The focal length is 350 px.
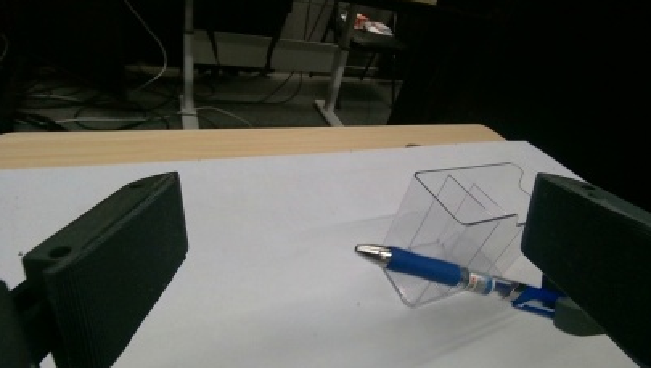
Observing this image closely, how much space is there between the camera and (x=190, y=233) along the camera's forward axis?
0.312 m

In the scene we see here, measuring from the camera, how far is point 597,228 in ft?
0.241

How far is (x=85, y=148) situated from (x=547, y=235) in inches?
17.89

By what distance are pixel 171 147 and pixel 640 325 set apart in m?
0.453

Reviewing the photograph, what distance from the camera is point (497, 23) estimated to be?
1.202m

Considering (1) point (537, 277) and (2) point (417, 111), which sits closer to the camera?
(1) point (537, 277)

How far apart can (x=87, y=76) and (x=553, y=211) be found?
1761mm

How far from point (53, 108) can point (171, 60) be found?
0.632 metres

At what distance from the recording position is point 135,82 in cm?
178.3

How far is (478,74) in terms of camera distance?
1298 mm

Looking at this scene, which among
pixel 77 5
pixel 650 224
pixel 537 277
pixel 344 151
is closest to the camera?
pixel 650 224

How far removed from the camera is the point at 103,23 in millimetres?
1271

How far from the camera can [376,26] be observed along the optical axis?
204.8 centimetres

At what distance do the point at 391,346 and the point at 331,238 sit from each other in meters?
0.114

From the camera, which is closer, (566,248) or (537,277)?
(566,248)

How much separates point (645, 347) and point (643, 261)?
0.051ft

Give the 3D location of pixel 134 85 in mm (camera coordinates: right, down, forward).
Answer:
(-963, -494, 1760)

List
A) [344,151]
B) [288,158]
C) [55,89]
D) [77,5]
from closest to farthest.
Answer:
1. [288,158]
2. [344,151]
3. [77,5]
4. [55,89]

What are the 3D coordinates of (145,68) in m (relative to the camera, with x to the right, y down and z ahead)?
(-0.968, -0.623, 1.878)

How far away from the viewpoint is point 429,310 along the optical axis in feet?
0.992

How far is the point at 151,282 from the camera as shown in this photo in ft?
0.252

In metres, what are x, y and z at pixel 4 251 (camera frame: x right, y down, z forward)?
(-0.238, 0.050, 0.260)

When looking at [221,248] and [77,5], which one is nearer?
[221,248]
